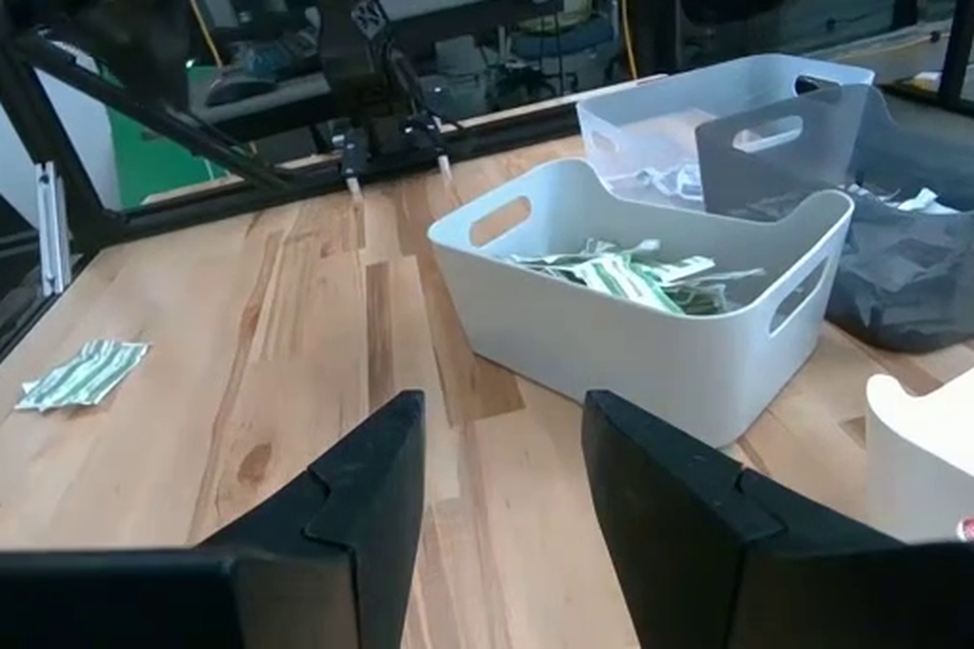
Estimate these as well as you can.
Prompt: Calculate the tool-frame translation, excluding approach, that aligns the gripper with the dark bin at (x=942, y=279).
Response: Aligning the claw with the dark bin at (x=942, y=279) in the gripper frame takes 23.9 centimeters to the right and 4.0 centimeters down.

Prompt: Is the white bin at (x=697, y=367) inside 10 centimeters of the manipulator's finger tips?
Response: no

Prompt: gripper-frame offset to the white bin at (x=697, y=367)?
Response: It's 9.3 centimeters to the right, 5.9 centimeters down and 14.1 centimeters forward in the gripper's frame.

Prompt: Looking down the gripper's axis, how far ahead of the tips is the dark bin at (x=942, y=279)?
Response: Around 20.1 centimeters to go.

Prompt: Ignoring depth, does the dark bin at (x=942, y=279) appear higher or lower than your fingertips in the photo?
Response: The dark bin at (x=942, y=279) is higher in the photo.

